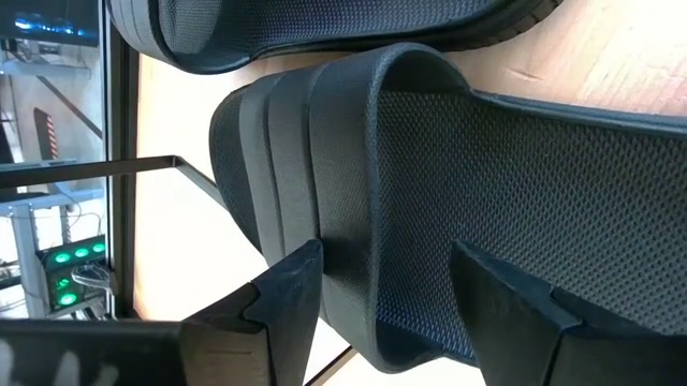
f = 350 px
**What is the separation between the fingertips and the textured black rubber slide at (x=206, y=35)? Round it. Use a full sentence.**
Measured at the fingertips, my distance to the textured black rubber slide at (x=206, y=35) is 14cm.

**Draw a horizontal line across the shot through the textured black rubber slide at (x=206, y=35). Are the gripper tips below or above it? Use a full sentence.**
The gripper tips appear below the textured black rubber slide at (x=206, y=35) in the shot.

